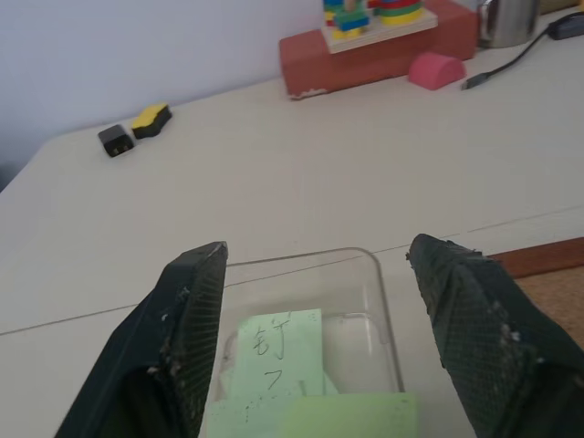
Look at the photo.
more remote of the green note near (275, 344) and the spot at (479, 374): The green note near (275, 344).
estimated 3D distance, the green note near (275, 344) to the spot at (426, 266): 0.150 m.
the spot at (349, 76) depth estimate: 0.483 m.
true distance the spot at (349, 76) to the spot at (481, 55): 0.180 m.
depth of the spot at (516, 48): 0.468 m.
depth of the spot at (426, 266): 0.091 m.
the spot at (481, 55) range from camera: 0.475 m.
